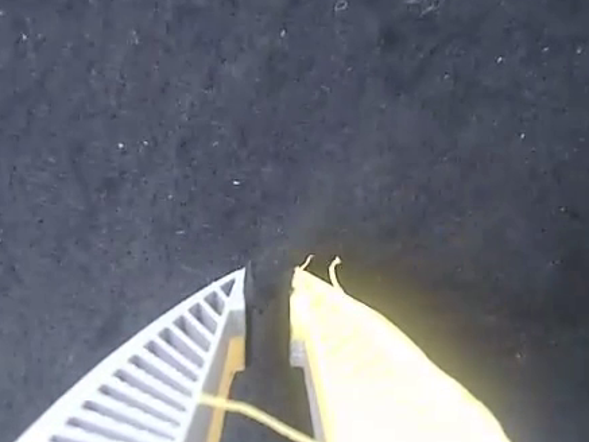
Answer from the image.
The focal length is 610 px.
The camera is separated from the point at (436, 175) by 13.2 cm.
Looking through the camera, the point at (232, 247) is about 13.6 cm away.
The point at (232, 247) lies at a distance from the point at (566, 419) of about 8.0 cm.
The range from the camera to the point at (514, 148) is 13.0 cm.
